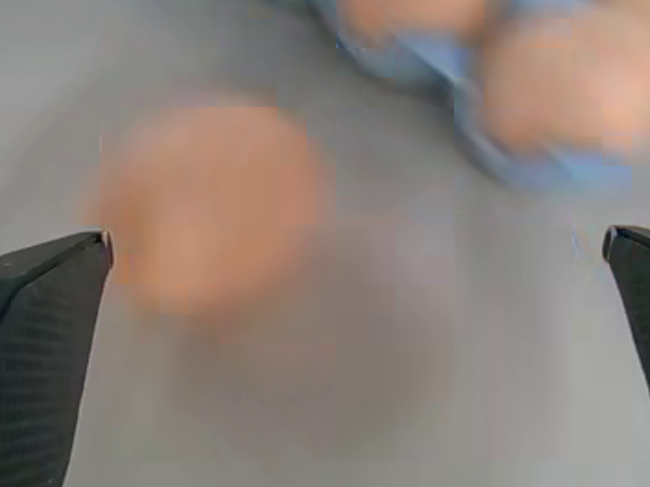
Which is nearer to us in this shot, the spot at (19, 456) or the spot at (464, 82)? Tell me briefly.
The spot at (19, 456) is in front.
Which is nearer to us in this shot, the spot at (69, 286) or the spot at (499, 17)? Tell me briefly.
The spot at (69, 286) is in front.
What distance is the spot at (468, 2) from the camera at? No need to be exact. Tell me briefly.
17 cm.
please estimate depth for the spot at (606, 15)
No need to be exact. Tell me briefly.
17 cm.
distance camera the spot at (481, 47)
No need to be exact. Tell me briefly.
That's 18 cm.
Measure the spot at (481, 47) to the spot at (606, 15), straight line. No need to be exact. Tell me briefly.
About 3 cm apart.
